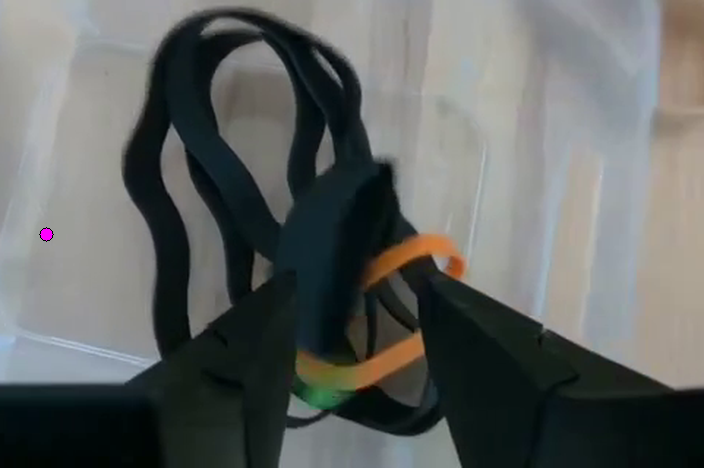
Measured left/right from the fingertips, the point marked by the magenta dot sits 0.111 metres left.
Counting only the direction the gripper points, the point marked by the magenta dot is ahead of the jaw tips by 0.067 metres.
